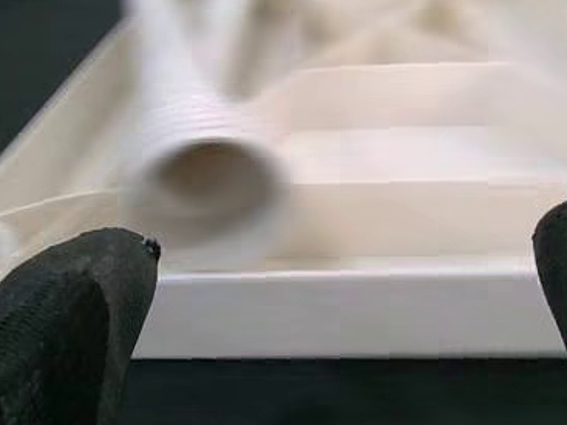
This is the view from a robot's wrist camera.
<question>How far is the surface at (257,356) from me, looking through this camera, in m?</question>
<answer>That's 0.194 meters.</answer>
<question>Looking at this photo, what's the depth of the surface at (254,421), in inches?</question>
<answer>I'd say 7.3 inches.</answer>
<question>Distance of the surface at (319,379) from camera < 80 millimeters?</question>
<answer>no</answer>
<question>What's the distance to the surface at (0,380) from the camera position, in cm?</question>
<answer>Around 6.3 centimeters.</answer>
